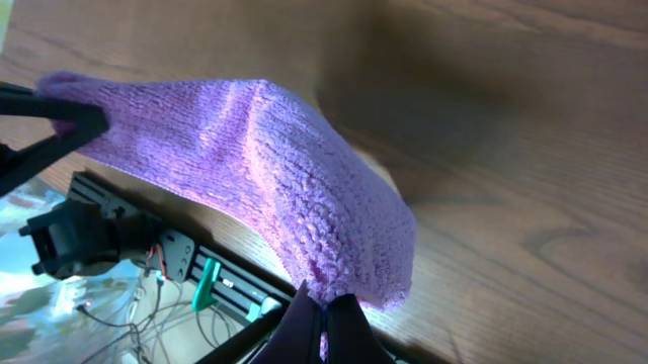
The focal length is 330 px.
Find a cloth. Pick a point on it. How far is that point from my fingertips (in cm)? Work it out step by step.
Where the fingertips would meet: at (320, 300), depth ≈ 9.5 cm
Cloth: at (221, 140), depth ≈ 18.6 cm
Forward = object depth - fingertip depth = 18.6 - 9.5 = 9.1 cm
Right of the fingertips ≈ -5.6 cm
Down from the fingertips ≈ -5.8 cm
Distance = sqrt(forward^2 + right^2 + down^2) = sqrt(9.1^2 + (-5.6)^2 + (-5.8)^2) = 12.2 cm
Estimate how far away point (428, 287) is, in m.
0.379
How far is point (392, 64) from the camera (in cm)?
39.9
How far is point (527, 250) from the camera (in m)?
0.345
